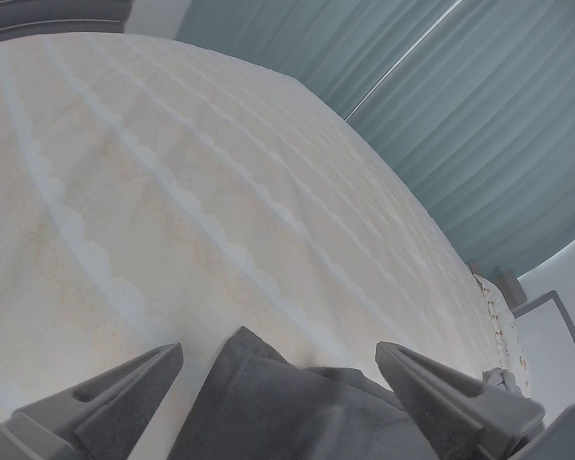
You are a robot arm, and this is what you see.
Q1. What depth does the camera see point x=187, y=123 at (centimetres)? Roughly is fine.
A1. 21

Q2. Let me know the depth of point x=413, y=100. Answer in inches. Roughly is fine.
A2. 40

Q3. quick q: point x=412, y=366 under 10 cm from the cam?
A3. yes

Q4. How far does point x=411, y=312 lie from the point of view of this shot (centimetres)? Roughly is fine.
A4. 25

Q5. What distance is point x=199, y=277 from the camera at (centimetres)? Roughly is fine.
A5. 12

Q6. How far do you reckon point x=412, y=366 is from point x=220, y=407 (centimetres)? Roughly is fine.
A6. 9

